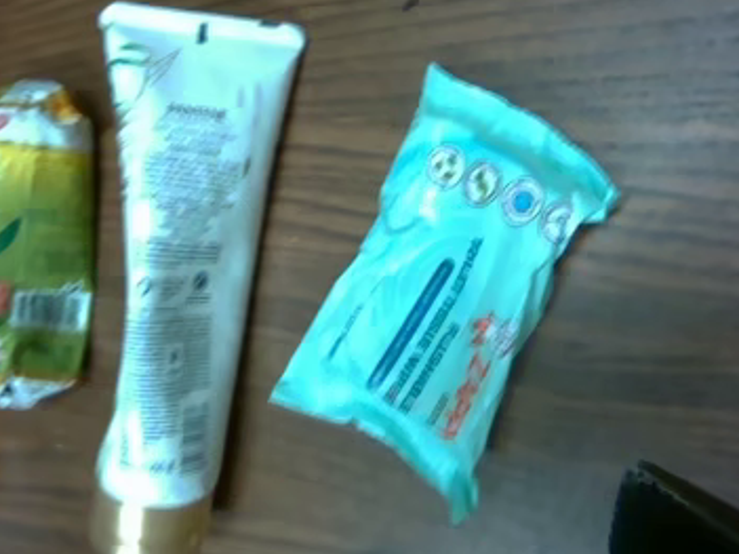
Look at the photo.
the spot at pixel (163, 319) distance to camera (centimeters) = 23.9
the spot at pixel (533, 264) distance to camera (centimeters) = 21.5
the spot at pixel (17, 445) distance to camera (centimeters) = 33.4
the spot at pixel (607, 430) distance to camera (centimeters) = 23.8
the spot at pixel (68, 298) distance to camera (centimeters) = 30.1
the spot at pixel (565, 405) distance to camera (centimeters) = 24.2
